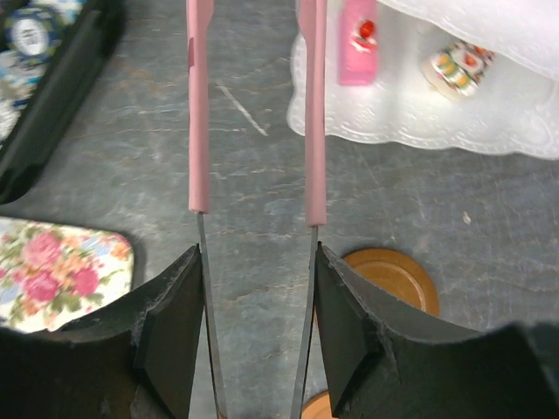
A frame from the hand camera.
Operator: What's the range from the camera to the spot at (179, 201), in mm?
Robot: 344
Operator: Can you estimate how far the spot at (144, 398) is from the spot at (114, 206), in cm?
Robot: 30.1
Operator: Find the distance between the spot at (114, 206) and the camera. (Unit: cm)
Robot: 34.1
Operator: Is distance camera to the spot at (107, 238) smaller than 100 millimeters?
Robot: no
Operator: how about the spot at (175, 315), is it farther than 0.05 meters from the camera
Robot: yes
